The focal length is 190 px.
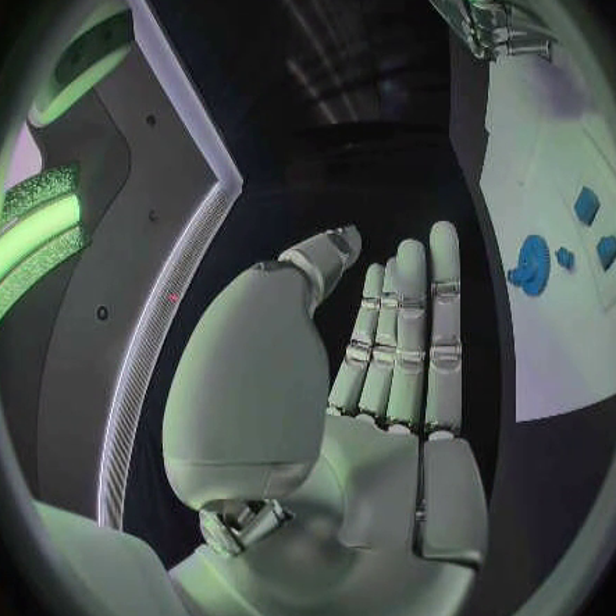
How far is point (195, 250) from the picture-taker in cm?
148.5

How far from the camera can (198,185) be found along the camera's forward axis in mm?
1493

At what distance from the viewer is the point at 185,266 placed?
142.1cm

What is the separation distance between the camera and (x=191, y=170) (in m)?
1.403

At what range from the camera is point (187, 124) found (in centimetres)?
124.5

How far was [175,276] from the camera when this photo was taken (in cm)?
135.8

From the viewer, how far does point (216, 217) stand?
163.4 cm

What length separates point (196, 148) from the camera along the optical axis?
55.20 inches
